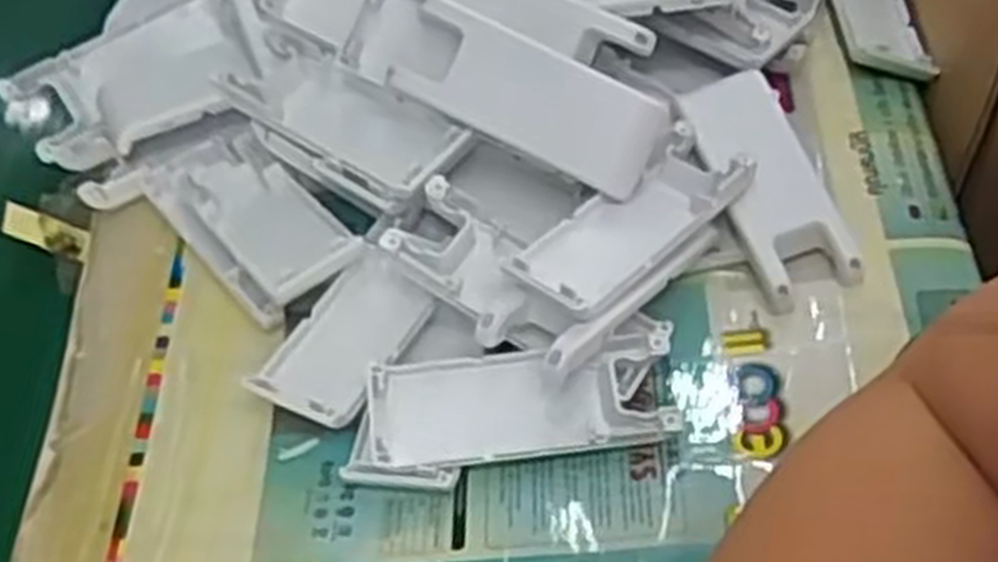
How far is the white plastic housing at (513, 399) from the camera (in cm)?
42.1
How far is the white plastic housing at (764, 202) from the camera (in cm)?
46.7
